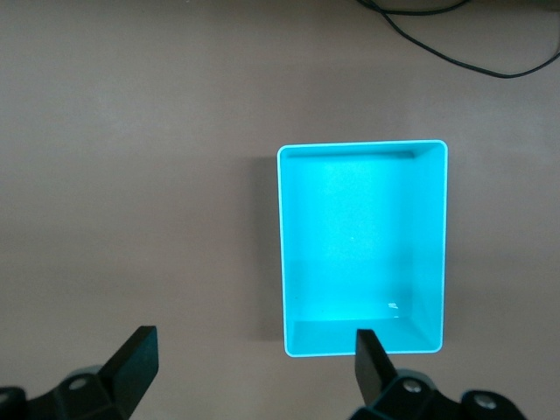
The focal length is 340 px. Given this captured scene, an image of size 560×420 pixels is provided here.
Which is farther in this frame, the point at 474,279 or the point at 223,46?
the point at 474,279

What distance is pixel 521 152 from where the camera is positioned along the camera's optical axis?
22.37 inches

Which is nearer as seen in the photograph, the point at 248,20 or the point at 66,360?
the point at 248,20

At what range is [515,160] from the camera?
570mm

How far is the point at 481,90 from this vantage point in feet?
1.826

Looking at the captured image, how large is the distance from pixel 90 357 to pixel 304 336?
0.397 m

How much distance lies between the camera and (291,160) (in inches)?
22.60

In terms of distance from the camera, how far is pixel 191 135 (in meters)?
0.568

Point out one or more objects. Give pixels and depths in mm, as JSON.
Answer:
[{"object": "bin", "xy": [362, 248], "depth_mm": 592}]

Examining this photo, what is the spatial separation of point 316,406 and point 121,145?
584 millimetres

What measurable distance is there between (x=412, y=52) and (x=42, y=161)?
648 millimetres

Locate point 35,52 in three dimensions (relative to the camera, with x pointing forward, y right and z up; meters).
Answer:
(0.553, -0.405, 0.261)

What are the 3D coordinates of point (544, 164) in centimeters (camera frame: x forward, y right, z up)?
(57.0, 44.7, 7.9)

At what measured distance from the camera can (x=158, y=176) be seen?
1.892 feet

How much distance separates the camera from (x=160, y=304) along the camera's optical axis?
0.604 meters

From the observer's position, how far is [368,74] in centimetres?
55.5

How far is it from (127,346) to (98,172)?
1.731ft
